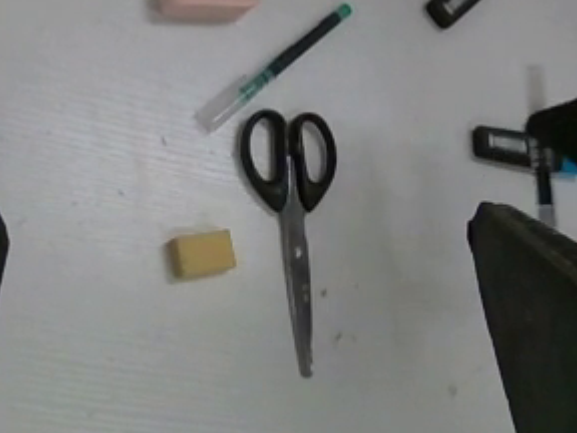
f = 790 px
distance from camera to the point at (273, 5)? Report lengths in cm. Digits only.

49.7

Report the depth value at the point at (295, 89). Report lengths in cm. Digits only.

49.2

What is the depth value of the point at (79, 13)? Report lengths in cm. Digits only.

43.0

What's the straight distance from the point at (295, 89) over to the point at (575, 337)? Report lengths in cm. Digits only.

39.9

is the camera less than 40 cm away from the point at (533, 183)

No.

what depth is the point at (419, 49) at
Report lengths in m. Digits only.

0.551

